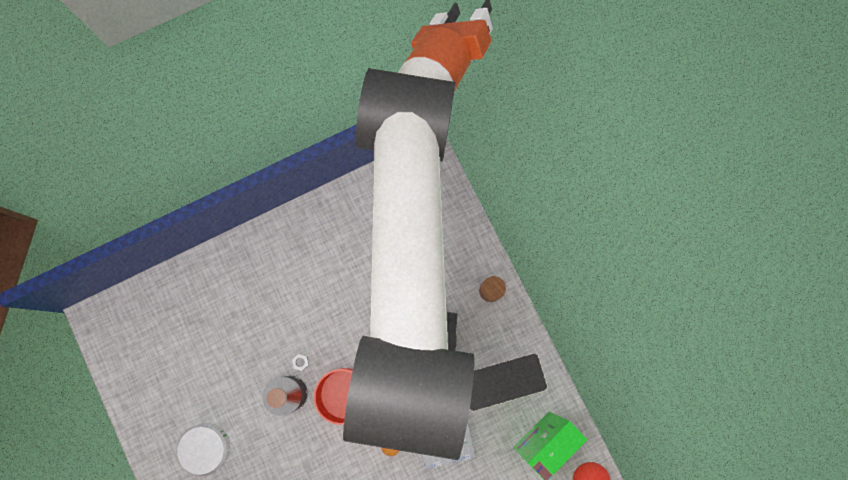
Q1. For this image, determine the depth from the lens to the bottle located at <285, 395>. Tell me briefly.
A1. About 1.16 metres from the camera.

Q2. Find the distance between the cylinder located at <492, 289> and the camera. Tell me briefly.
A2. Close to 1.28 metres.

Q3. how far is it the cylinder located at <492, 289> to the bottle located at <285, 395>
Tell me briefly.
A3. The distance is about 0.38 metres.

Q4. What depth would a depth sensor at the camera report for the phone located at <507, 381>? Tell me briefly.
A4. The camera is 1.30 metres from the phone located at <507, 381>.

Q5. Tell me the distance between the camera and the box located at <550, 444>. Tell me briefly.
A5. It's 1.12 metres away.

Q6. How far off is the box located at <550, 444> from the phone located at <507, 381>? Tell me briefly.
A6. approx 0.20 metres

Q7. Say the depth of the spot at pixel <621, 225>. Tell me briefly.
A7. Close to 1.99 metres.

